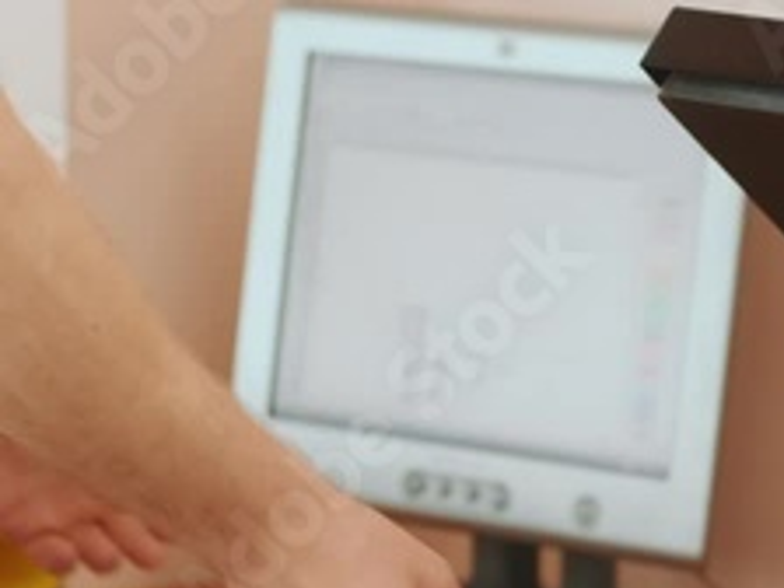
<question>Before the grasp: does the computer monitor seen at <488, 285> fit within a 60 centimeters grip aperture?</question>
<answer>yes</answer>
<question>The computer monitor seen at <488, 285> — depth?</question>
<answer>297.8 centimeters</answer>
